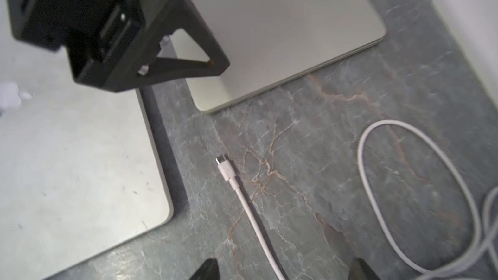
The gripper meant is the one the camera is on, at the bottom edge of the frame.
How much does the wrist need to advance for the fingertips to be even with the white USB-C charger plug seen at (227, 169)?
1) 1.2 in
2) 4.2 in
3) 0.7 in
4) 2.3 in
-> 2
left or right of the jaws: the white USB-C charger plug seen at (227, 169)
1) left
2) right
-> 1
